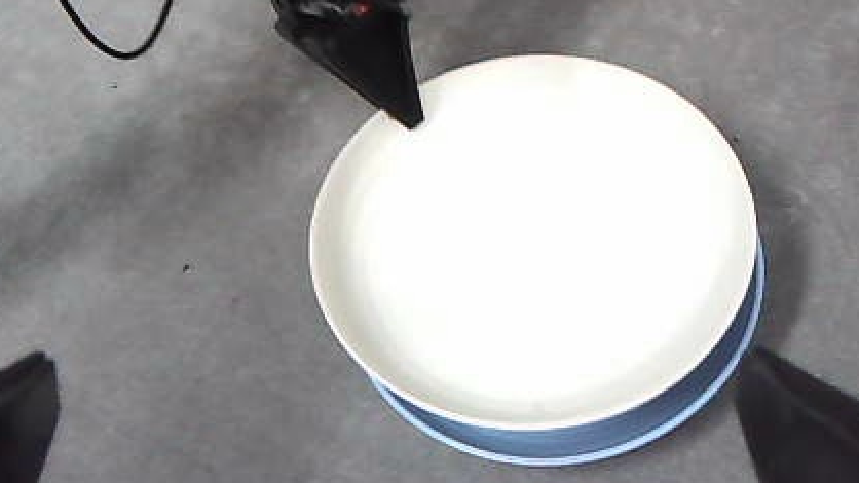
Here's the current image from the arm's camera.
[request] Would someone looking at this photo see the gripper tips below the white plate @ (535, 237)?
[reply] Yep.
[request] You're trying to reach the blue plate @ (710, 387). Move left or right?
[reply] Right, judging by the image.
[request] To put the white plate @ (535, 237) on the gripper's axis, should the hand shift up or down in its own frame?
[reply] Move down.
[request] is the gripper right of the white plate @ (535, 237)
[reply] nope
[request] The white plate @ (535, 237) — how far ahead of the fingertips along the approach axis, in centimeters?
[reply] Roughly 31cm ahead of the tips.
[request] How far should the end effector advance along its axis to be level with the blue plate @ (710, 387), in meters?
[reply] The blue plate @ (710, 387): 0.22m.
